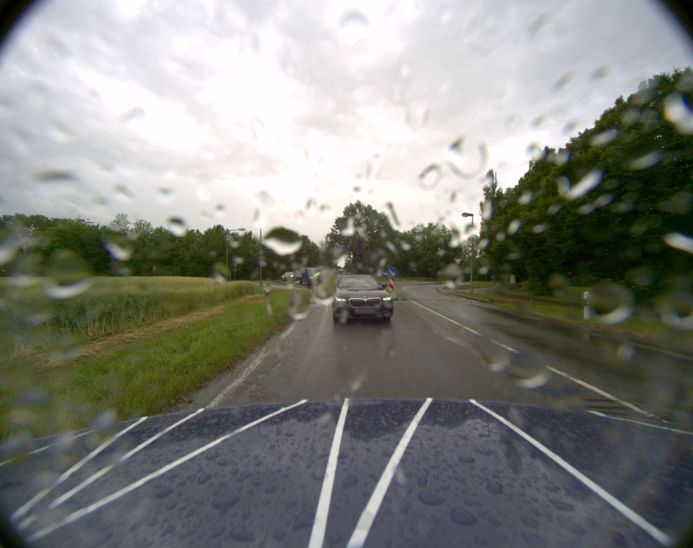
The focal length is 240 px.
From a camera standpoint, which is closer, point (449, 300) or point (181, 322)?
point (181, 322)

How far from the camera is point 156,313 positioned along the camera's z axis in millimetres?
8308

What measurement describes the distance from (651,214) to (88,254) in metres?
82.3

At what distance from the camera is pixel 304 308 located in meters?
11.0

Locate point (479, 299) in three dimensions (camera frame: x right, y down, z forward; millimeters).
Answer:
(8321, 1410, 15356)

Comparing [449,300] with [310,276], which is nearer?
[449,300]

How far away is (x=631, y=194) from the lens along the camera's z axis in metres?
9.88

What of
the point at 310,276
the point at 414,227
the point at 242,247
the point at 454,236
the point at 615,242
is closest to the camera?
the point at 615,242

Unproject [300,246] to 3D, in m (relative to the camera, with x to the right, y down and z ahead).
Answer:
(-11.09, -7.12, 56.93)

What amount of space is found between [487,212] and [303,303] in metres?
16.0

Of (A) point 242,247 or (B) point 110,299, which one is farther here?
(A) point 242,247

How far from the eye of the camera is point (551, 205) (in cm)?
1231

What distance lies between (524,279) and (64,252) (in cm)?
8804

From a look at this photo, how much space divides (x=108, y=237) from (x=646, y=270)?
7805 cm

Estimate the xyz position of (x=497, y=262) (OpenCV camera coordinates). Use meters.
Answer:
(13.52, -1.30, 21.99)

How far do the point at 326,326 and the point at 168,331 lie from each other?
4659 millimetres

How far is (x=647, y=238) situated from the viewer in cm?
944

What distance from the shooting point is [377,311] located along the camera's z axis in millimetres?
7335

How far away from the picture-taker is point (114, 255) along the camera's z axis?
49726 millimetres

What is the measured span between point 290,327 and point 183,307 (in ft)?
17.5

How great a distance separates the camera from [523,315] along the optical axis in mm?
9955

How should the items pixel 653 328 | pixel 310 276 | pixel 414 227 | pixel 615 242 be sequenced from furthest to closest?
pixel 414 227 > pixel 310 276 > pixel 615 242 > pixel 653 328

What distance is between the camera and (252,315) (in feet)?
27.7
